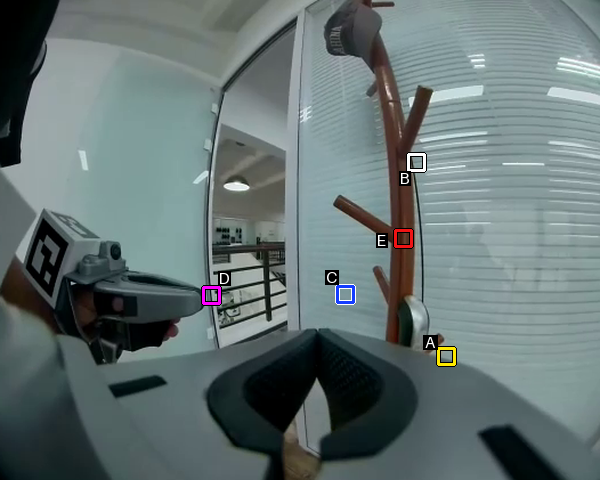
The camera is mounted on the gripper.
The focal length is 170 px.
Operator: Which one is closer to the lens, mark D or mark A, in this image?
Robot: Mark A.
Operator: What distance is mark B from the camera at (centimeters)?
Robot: ~29.9 centimeters.
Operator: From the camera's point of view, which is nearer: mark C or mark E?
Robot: Mark E.
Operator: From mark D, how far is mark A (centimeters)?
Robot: ~130.5 centimeters.
